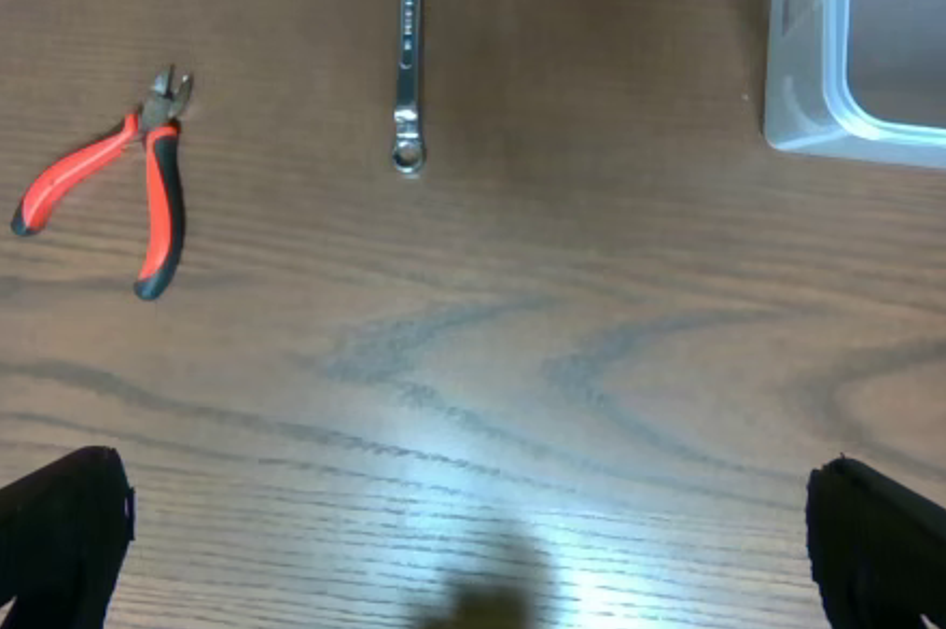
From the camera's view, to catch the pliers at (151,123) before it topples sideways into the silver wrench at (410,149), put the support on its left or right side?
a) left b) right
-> b)
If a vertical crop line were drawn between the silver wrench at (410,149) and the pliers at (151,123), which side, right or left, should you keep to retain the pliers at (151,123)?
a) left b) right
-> a)
